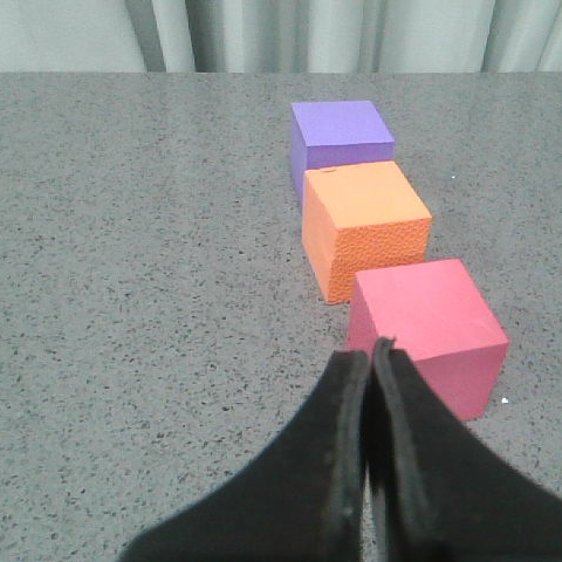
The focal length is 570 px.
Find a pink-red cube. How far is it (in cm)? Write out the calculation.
Pixel: (432, 328)
Opposite edges: (357, 274), (502, 366)
Size in pixels = sqrt((502 - 357)^2 + (366 - 274)^2) = 172 px
Real size: about 8.1 cm
Distance = focal length * real size / size in pixels = 570 * 8.1 / 172 = 26.8 cm
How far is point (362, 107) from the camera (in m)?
0.421
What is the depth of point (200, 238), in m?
0.383
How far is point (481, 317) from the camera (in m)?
0.270
